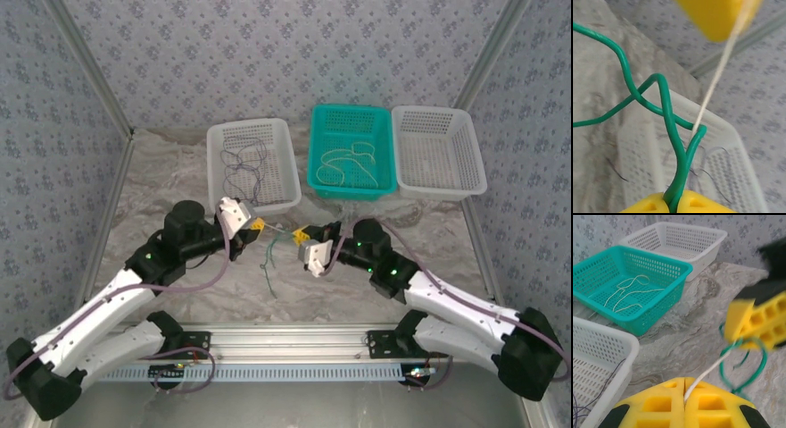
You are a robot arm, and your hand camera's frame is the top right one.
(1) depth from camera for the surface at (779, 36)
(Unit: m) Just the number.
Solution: 0.799
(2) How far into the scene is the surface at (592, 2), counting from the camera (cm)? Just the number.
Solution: 55.1
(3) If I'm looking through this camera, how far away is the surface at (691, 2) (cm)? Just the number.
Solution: 10.7
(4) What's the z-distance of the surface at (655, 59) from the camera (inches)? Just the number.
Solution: 26.7
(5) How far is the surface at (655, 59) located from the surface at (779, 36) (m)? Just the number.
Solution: 0.412
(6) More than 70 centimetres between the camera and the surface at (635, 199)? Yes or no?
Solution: no
